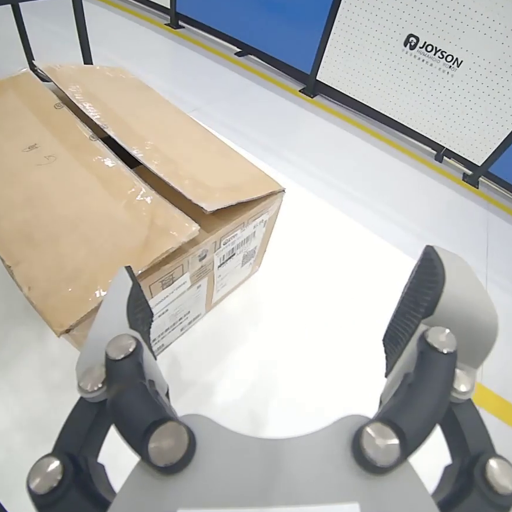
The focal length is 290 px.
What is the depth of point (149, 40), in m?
1.992
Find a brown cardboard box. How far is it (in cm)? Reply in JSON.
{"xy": [82, 178], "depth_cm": 25.2}
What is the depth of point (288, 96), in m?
2.052
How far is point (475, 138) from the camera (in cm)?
197.1
